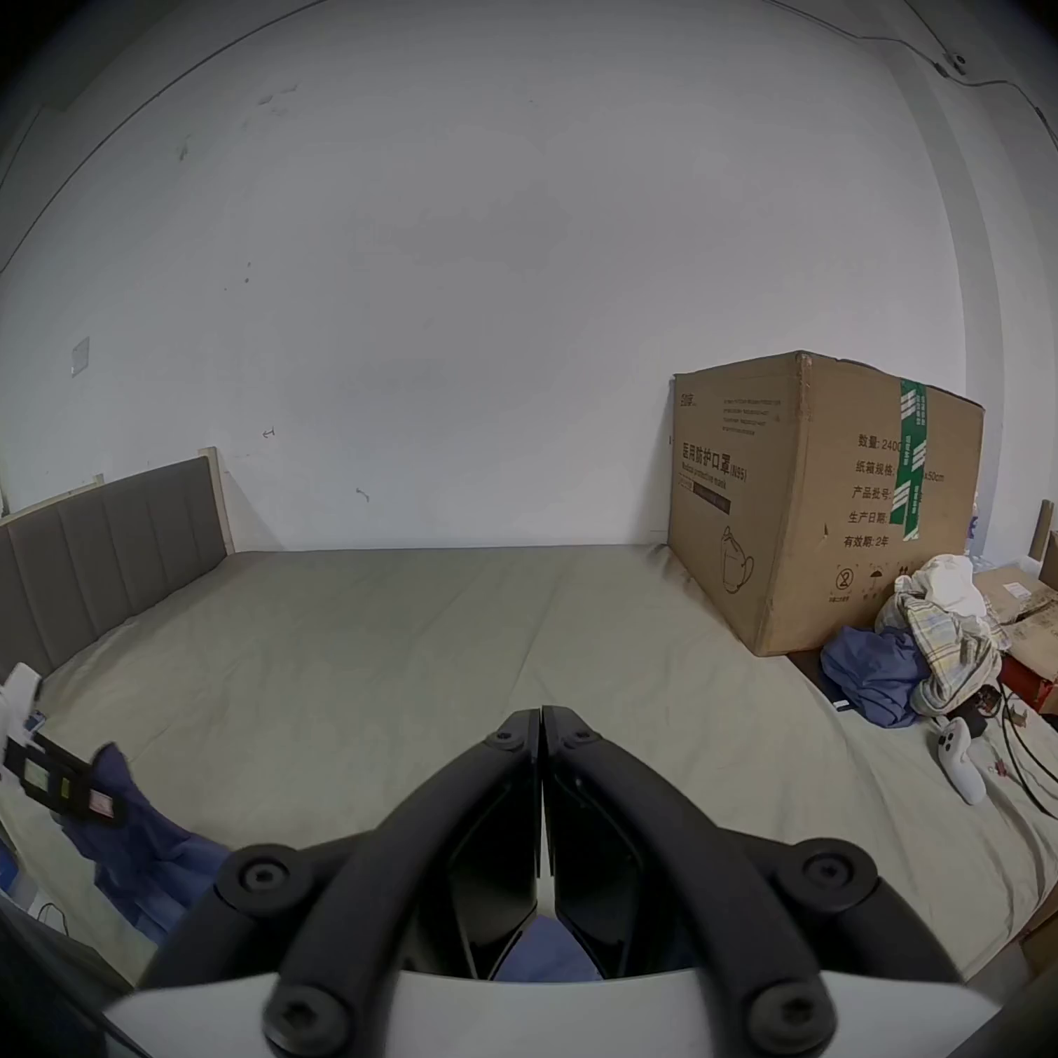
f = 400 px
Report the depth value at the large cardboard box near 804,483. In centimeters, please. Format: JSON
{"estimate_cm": 51.0}
